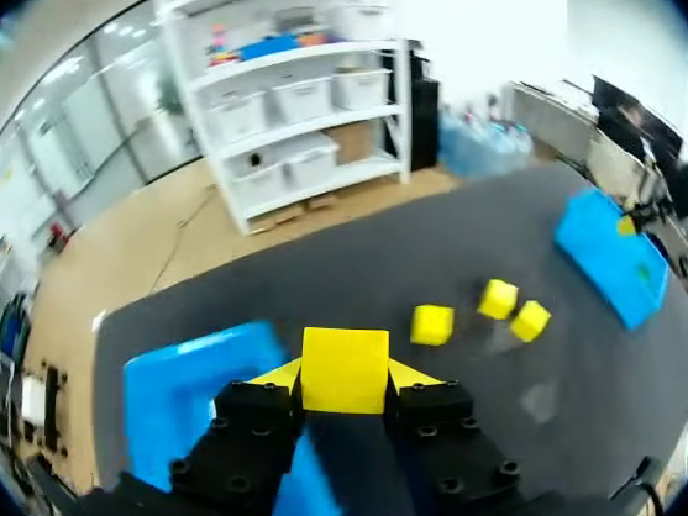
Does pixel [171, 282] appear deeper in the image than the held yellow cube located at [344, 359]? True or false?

true

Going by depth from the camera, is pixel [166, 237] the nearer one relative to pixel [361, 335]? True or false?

false

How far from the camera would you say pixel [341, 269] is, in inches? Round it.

approx. 13 in

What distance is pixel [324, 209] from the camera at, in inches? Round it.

approx. 62 in

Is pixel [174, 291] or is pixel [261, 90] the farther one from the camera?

pixel [261, 90]

